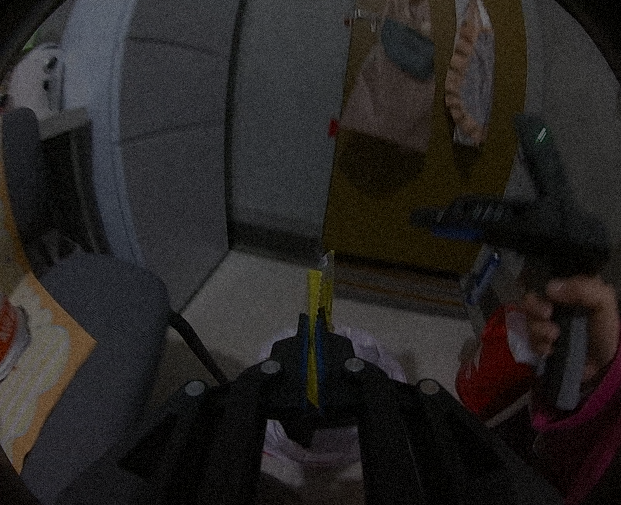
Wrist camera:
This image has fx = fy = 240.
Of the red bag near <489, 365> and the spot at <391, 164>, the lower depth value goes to the red bag near <489, 365>.
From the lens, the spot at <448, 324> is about 861 mm away.
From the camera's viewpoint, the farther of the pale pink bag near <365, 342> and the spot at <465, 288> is the spot at <465, 288>.
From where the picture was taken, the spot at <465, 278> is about 1050 mm away.
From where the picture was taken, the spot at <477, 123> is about 547 mm away.
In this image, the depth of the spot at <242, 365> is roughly 659 mm.
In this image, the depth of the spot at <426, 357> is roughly 723 mm.
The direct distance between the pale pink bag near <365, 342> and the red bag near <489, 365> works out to 409 mm.
